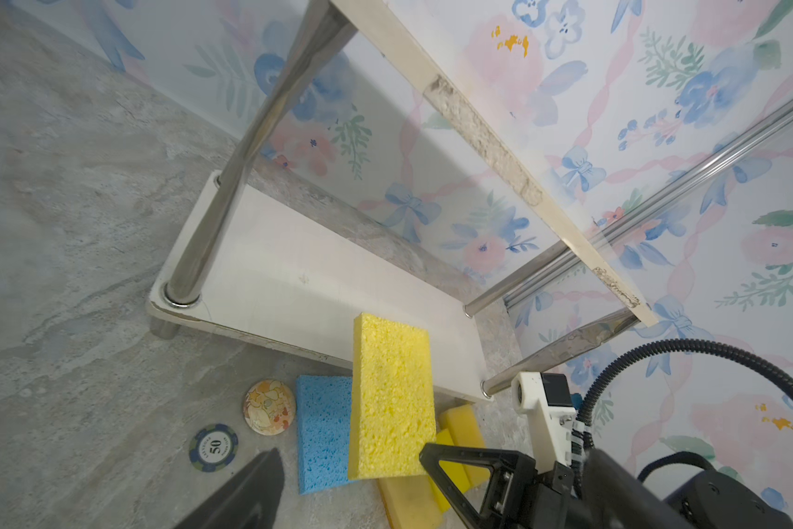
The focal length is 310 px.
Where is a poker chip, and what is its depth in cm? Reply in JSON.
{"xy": [213, 447], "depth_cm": 29.9}
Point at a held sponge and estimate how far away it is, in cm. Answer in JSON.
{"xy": [391, 402], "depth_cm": 26.1}
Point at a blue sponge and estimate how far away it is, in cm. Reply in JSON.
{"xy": [323, 432], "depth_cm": 36.8}
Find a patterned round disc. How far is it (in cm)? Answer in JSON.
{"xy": [269, 406], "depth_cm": 34.8}
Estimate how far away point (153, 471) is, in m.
0.265
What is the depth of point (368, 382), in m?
0.254
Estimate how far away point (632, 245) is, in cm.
86.4
